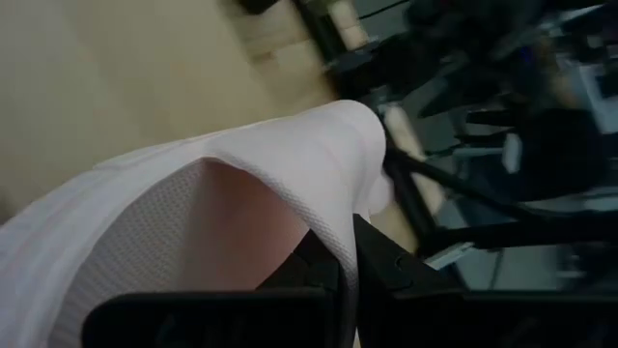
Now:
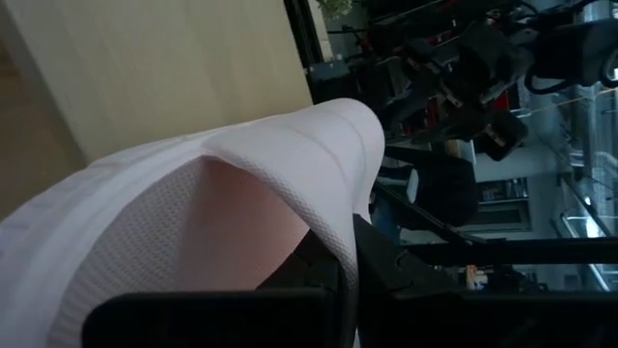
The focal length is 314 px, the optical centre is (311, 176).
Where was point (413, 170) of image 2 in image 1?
[510, 135]
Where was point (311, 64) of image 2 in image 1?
[334, 56]
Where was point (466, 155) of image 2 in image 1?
[584, 104]
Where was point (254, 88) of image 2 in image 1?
[197, 123]
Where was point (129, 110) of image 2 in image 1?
[62, 176]
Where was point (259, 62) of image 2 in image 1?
[202, 98]
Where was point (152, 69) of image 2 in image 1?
[81, 139]
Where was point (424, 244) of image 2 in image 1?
[491, 225]
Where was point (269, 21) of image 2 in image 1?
[215, 56]
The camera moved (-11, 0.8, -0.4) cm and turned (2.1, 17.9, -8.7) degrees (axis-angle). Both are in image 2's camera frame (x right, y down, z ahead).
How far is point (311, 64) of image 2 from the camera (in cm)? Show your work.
Match in image 1: (334, 56)
Lens distortion: small
Without the rotation = (334, 56) rotated by (-2.1, -17.9, 8.7) degrees = (253, 64)
Disparity in x = 253 - 311 = -58 px
Pixels from centre = 253 - 311 = -58 px
Depth = (focal length * move right - pixels from centre * move ahead) / disparity = (314 * (-11) - (-58) * (-0.4)) / (-58) = (-3454 - 23.2) / (-58) = -3477.2 / (-58) = 60.0 cm
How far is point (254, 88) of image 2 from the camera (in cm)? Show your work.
Match in image 1: (197, 123)
Lens distortion: small
Without the rotation = (197, 123) rotated by (-2.1, -17.9, 8.7) degrees = (80, 98)
Disparity in x = 80 - 254 = -174 px
Pixels from centre = 80 - 311 = -231 px
Depth = (focal length * move right - pixels from centre * move ahead) / disparity = (314 * (-11) - (-231) * (-0.4)) / (-174) = (-3454 - 92.4) / (-174) = -3546.4 / (-174) = 20.4 cm
